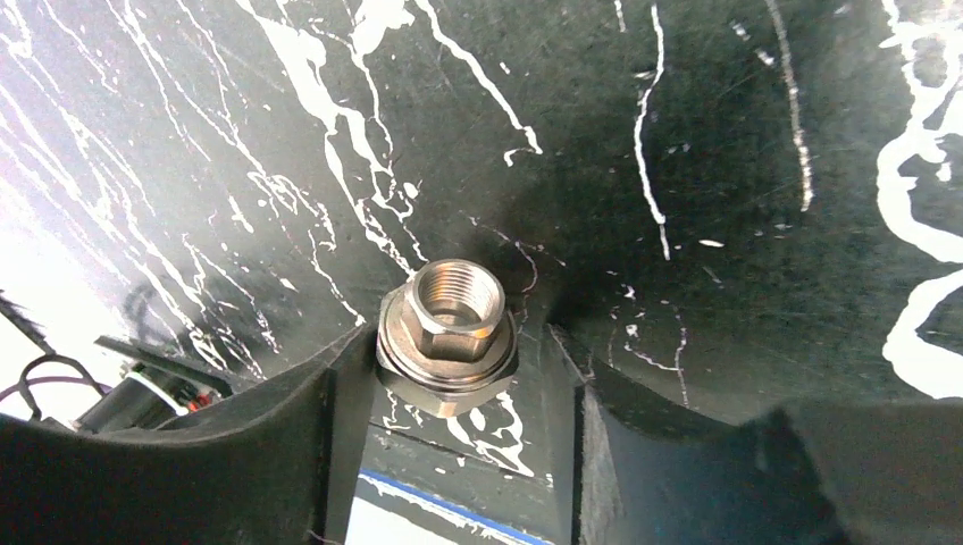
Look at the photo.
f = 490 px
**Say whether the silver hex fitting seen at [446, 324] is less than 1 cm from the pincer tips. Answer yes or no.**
no

